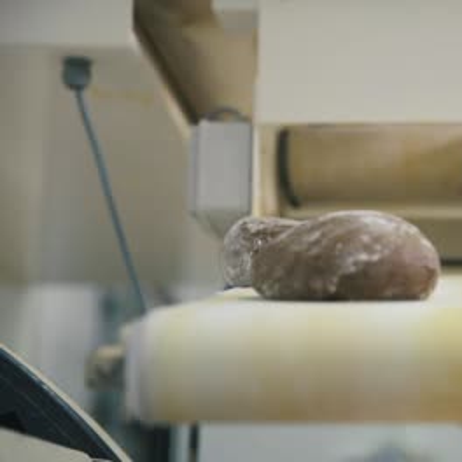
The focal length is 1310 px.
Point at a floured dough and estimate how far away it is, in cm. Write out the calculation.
Position in the image: (347, 259)
Edges: (252, 263), (438, 258)
Span in pixels = sqrt((438 - 252)^2 + (263 - 258)^2) = 186 px
Actual span: about 22.6 cm
Depth = focal length * actual span / span in pixels = 1310 * 22.6 / 186 = 159.2 cm
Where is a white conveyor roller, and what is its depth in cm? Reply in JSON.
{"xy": [392, 357], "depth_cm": 136.4}
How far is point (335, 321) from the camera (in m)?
1.398
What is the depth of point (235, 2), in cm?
226.5
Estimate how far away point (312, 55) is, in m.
2.218
